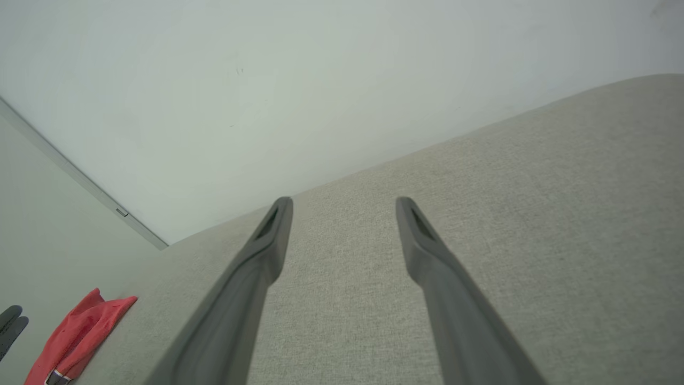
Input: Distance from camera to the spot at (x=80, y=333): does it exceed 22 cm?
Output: yes
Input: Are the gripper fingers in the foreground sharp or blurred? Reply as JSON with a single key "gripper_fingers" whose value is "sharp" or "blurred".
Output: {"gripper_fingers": "blurred"}
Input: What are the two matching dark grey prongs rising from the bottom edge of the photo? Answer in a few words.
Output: The gripper's fingers
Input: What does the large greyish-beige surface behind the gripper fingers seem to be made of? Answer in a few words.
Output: Woven fabric
